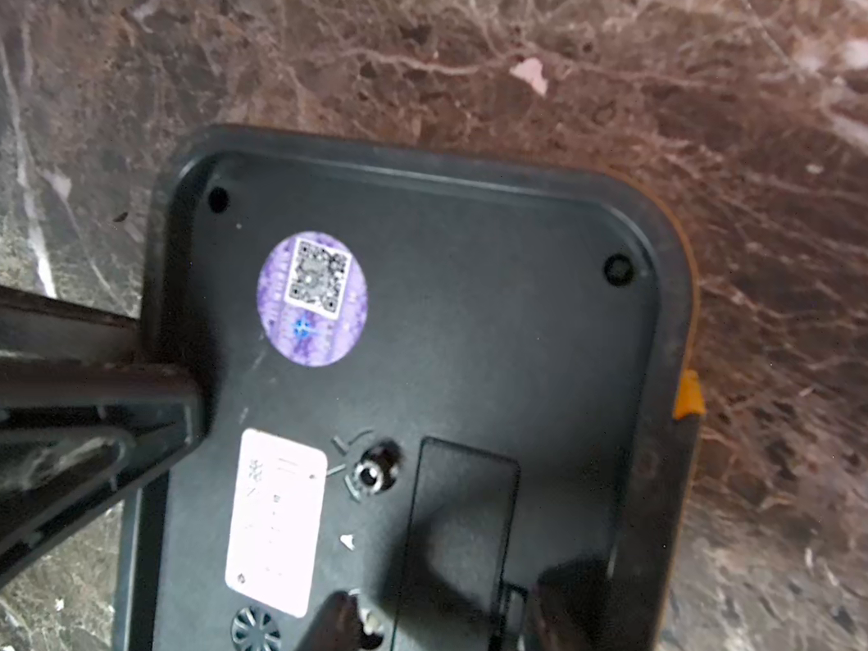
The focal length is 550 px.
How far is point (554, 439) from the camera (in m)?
0.09
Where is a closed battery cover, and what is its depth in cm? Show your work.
Pixel: (448, 562)
Opposite edges: (401, 596), (495, 611)
Span in the image = sqrt((495 - 401)^2 + (611 - 596)^2) = 95 px
True span ≈ 1.7 cm
Distance from the camera = focal length * true span / span in the image = 550 * 1.7 / 95 = 9.8 cm
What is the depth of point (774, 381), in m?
0.11
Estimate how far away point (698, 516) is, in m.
0.12
